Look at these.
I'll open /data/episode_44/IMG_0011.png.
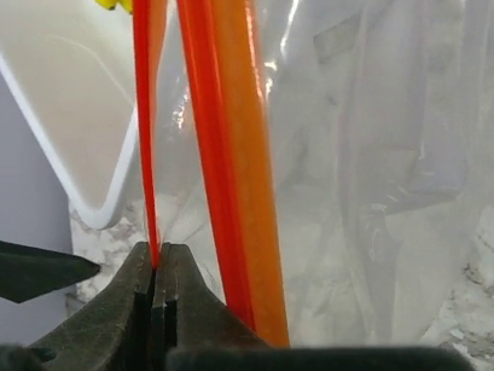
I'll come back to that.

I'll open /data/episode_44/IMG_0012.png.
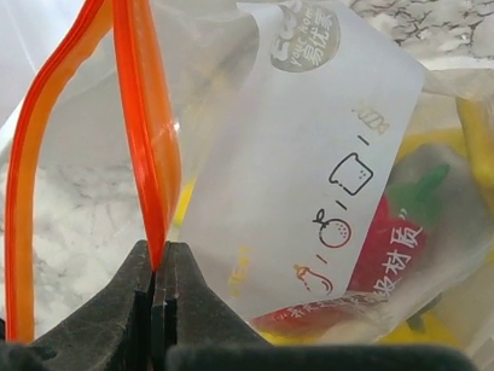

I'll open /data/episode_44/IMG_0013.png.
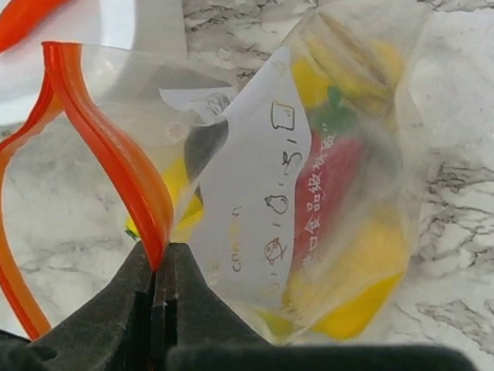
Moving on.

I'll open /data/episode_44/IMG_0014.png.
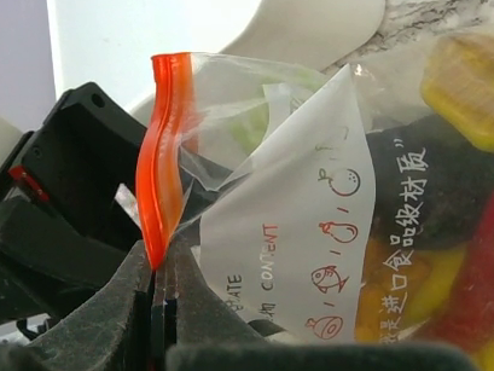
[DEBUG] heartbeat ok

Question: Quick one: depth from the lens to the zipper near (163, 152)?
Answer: 15.0 centimeters

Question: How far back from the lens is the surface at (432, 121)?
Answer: 20.0 centimeters

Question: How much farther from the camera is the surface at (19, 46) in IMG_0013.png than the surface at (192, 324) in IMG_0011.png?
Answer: 36.5 centimeters

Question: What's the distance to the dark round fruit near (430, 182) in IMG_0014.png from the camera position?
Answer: 18.5 centimeters

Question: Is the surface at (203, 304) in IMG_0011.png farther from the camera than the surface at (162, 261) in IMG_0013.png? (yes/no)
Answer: No

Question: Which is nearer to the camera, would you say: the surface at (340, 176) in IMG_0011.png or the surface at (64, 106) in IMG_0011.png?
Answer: The surface at (340, 176) in IMG_0011.png

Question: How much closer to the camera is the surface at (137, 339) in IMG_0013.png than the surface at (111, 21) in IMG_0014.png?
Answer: 46.5 centimeters

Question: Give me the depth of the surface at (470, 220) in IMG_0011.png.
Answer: 33.2 centimeters

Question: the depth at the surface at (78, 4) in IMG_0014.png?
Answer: 52.8 centimeters

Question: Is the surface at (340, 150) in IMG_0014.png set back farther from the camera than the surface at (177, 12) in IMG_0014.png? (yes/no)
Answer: No

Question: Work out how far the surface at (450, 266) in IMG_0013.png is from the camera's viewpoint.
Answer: 35.9 centimeters

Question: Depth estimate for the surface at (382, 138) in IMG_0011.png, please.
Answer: 37.1 centimeters

